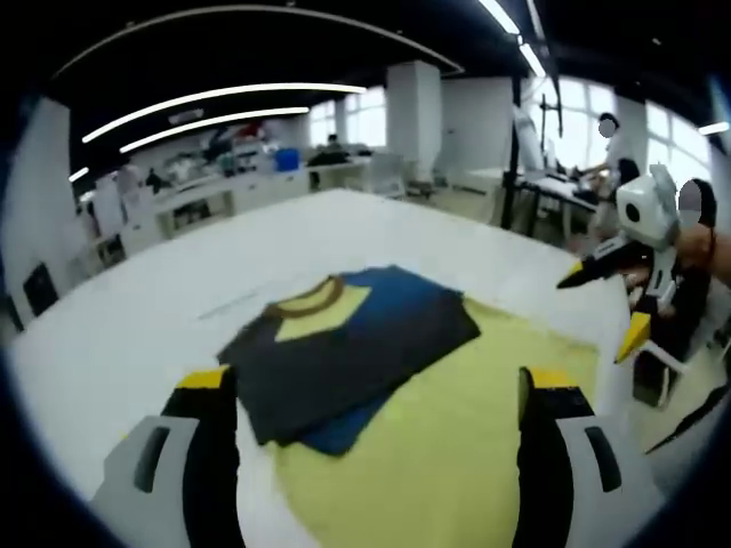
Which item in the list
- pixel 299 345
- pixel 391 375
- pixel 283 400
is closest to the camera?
pixel 283 400

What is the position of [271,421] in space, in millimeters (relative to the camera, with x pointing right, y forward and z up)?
(-98, 180, -145)

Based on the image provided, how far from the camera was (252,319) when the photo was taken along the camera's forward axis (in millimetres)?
322

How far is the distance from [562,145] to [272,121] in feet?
20.938

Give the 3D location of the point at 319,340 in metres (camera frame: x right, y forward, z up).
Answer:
(-0.068, 0.283, -0.089)

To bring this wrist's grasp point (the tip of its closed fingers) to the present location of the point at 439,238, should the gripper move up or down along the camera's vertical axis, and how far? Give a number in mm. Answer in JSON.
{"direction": "up", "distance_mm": 122}

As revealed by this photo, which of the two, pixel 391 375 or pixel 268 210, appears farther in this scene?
pixel 268 210

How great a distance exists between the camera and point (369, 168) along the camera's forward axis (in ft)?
7.729

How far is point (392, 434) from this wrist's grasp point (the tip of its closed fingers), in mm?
114

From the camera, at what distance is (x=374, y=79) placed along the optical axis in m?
4.257

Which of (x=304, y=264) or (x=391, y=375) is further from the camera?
(x=304, y=264)

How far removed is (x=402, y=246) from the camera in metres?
0.531

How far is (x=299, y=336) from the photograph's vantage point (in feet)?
0.951

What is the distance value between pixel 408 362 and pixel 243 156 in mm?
5976

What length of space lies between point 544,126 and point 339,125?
5289mm

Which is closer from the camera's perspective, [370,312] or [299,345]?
[299,345]

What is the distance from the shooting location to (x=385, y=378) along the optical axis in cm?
23.3

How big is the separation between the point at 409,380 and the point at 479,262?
31.3 centimetres

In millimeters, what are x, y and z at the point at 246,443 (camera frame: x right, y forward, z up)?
(-122, 160, -166)

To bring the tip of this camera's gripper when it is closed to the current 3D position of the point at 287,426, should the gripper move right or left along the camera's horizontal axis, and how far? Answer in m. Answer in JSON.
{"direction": "left", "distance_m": 0.078}

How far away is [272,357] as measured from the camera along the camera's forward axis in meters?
0.256

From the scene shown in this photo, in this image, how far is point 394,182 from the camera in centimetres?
257.5

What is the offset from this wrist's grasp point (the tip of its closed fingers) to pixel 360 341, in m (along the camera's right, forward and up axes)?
(-0.015, 0.157, -0.038)

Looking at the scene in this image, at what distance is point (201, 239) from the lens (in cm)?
64.6

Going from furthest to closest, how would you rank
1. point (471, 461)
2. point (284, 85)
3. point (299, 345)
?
point (284, 85) → point (299, 345) → point (471, 461)

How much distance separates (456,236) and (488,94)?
4626 mm

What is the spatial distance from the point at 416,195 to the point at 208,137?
5.069 m
